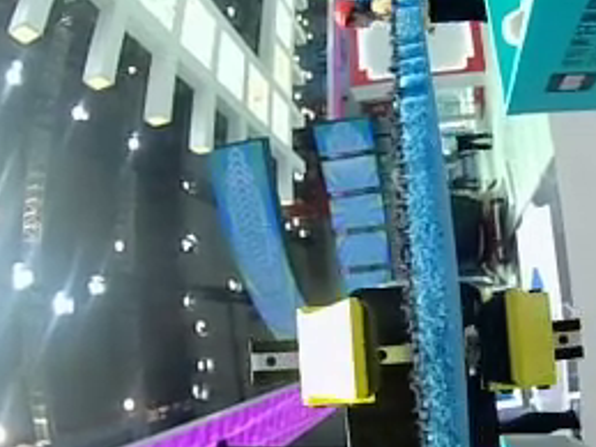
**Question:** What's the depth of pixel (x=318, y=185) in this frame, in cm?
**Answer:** 814.9 centimeters or so.

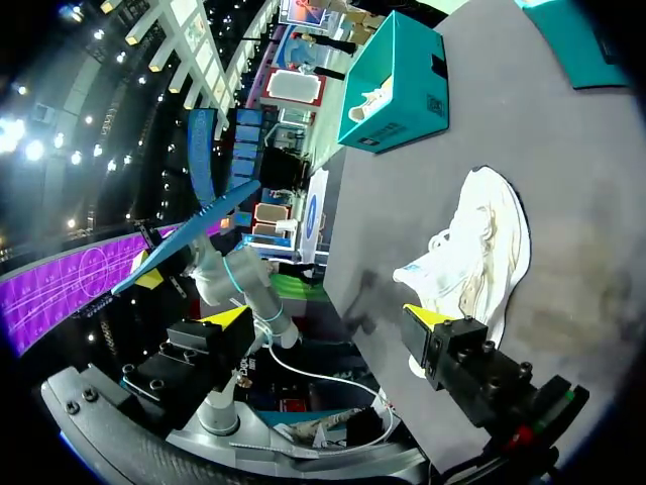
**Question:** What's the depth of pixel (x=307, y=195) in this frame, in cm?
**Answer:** 642.4 centimeters or so.

